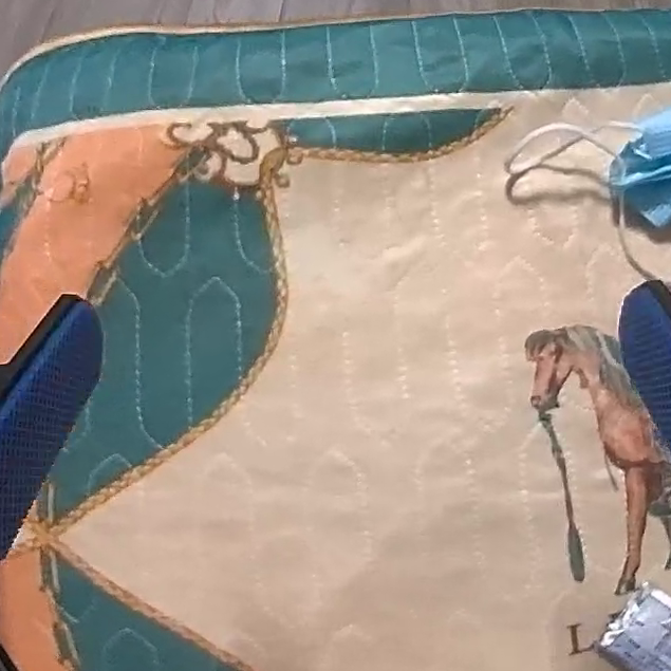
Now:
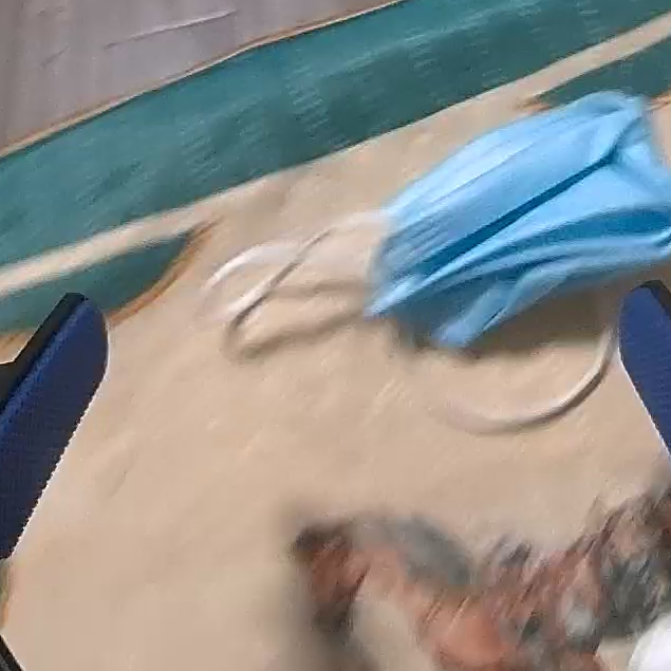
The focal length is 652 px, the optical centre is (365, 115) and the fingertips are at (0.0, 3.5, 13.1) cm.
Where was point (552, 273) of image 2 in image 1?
out of view
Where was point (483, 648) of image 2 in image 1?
[636, 447]
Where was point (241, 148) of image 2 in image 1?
[539, 66]
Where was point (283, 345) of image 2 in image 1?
[544, 200]
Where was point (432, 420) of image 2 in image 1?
[631, 271]
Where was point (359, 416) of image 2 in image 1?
[587, 259]
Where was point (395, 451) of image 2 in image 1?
[606, 288]
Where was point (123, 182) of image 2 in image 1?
[451, 64]
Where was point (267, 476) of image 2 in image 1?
[517, 288]
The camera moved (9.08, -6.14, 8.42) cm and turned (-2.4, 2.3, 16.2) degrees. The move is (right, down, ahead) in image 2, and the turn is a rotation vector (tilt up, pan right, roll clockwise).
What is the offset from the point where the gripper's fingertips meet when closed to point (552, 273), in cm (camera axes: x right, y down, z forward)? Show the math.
Match in image 1: out of view, so can't triangulate
Depth by eye ≈ 15.5 cm
Right of the camera ≈ 4.7 cm
Down from the camera ≈ 4.0 cm
From the fingertips = (right, down, depth) − fingertips = (4.7, 4.0, 15.5) − (0.0, 3.5, 13.1) = (4.7, 0.5, 2.4) cm
If I closed now, would that point be between the fingertips? no
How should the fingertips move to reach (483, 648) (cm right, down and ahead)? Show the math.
Match in image 1: (636, 447)
Lens distortion: too large to triangulate
Depth by eye ≈ 13.1 cm
Right of the camera ≈ 3.2 cm
Down from the camera ≈ 14.5 cm
From the fingertips = (right, down, depth) − fingertips = (3.2, 14.5, 13.1) − (0.0, 3.5, 13.1) = (3.2, 11.0, 0.0) cm
If I closed now, would that point be between the fingertips? no
